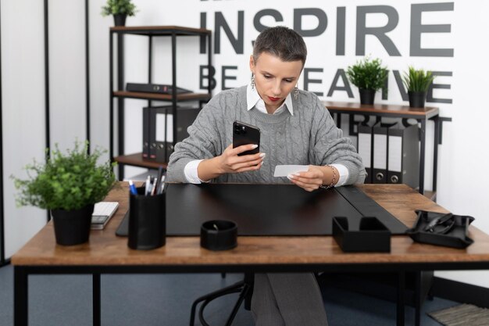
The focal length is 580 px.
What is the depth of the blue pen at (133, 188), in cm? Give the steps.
Opposite edges: (130, 180), (134, 195)
Physical size parallel to the image plane ≈ 3.6 cm
Apparent size = √((134 - 130)² + (195 - 180)²) = 16 px
Depth = focal length × physical size / apparent size = 580 × 3.6 / 16 = 130.5 cm
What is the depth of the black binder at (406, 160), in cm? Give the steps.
Opposite edges: (414, 124), (412, 187)
Physical size parallel to the image plane ≈ 30.4 cm
Apparent size = √((414 - 412)² + (187 - 124)²) = 63 px
Depth = focal length × physical size / apparent size = 580 × 30.4 / 63 = 279.9 cm
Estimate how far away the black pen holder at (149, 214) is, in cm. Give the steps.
Opposite edges: (144, 186), (144, 250)
Physical size parallel to the image plane ≈ 14.3 cm
Apparent size = 250 - 186 = 64 px
Depth = focal length × physical size / apparent size = 580 × 14.3 / 64 = 129.6 cm
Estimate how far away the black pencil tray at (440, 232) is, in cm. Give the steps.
Opposite edges: (406, 232), (473, 241)
Physical size parallel to the image plane ≈ 16.0 cm
Apparent size = √((473 - 406)² + (241 - 232)²) = 68 px
Depth = focal length × physical size / apparent size = 580 × 16.0 / 68 = 136.5 cm
